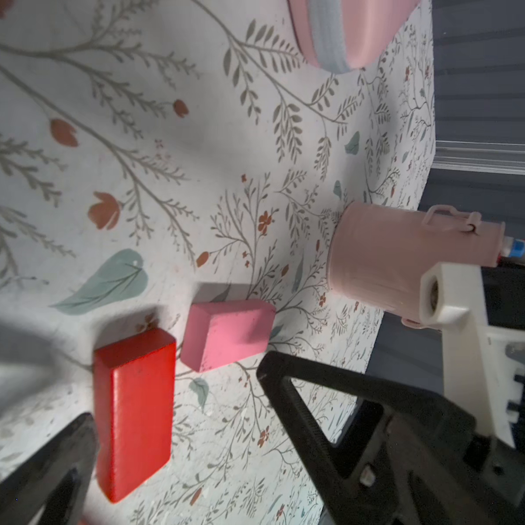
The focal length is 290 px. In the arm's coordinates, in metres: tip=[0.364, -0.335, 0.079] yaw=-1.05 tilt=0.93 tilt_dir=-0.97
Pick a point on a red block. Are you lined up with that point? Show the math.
Red block: pixel (136, 409)
Where the gripper would land if lowered vertically: (163, 372)
Error right in the image ≈ -0.013 m
Error up in the image ≈ -0.007 m
Image right, in the arm's axes = (cos(yaw), sin(yaw)) = (cos(-1.05), sin(-1.05)) = (0.498, -0.867)
Image up, in the arm's axes = (-sin(yaw), cos(yaw)) = (0.867, 0.498)
Move = error right × image right + error up × image up = -0.013 × (0.498, -0.867) + (-0.007) × (0.867, 0.498) = (-0.013, 0.008) m
Goal = tip + move = (0.364, -0.335) + (-0.013, 0.008) = (0.351, -0.327) m
Distance to move = √((-0.013)² + 0.008²) = 0.015 m
Lined up (within 0.02 m)? 0.015 < 0.02, so yes
